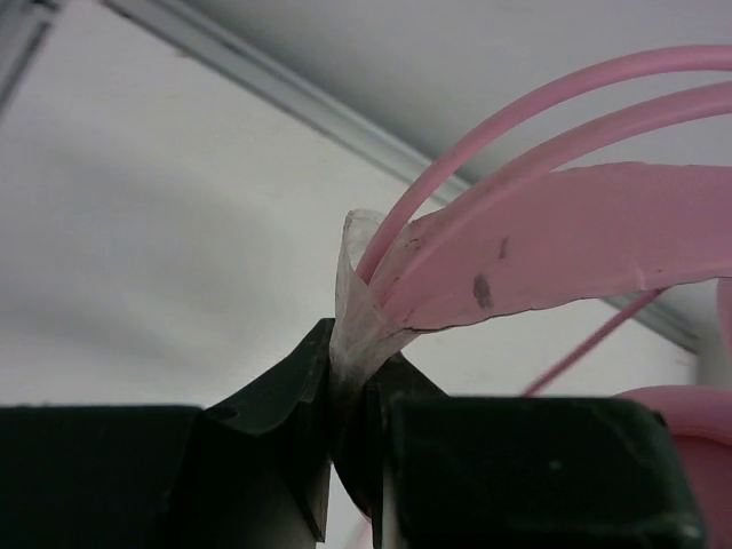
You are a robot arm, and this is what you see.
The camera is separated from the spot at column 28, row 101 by 35 cm.
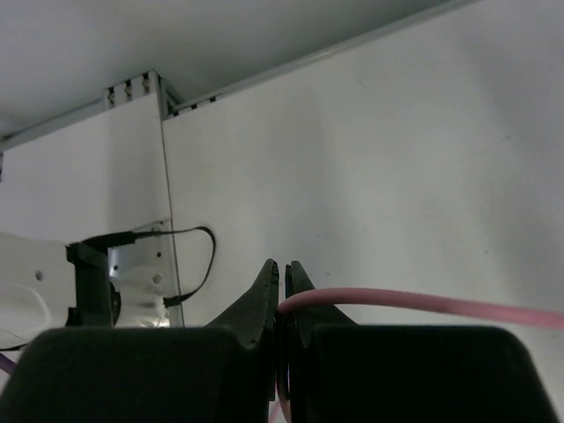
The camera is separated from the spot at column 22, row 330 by 21 cm.
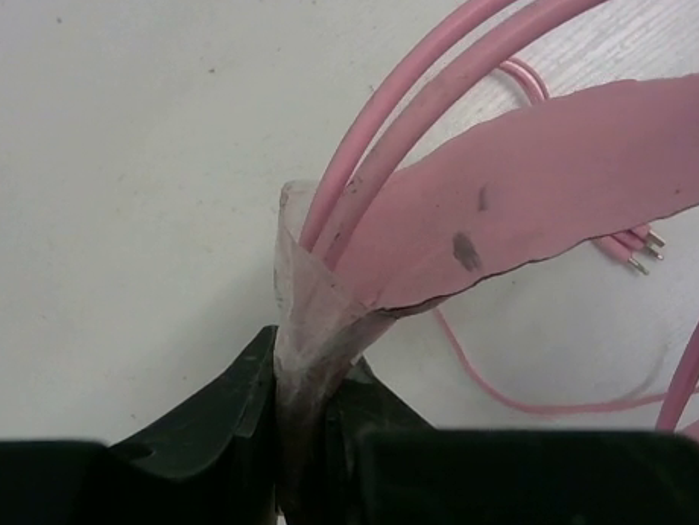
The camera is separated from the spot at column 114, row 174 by 38 cm.
